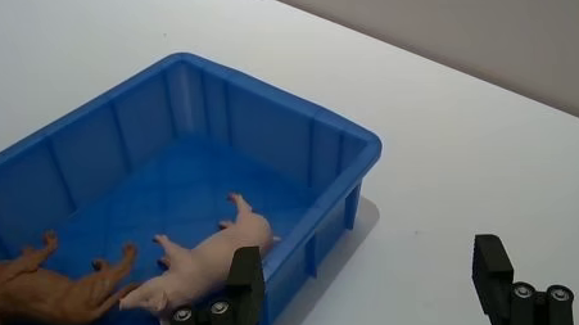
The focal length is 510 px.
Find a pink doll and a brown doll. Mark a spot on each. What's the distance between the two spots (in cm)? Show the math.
Pink doll: at (216, 256), depth ≈ 30.0 cm
Brown doll: at (41, 292), depth ≈ 26.6 cm
Gap in the image plane ≈ 8.5 cm
Depth gap = 30.0 − 26.6 = 3.4 cm
Straight-line distance = √(gap in the image plane² + depth gap²) = √(8.5² + 3.4²) = 9.2 cm
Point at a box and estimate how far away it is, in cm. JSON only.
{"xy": [317, 126], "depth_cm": 34.2}
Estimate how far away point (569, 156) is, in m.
0.447
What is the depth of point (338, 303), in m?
0.315
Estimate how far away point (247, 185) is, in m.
0.377
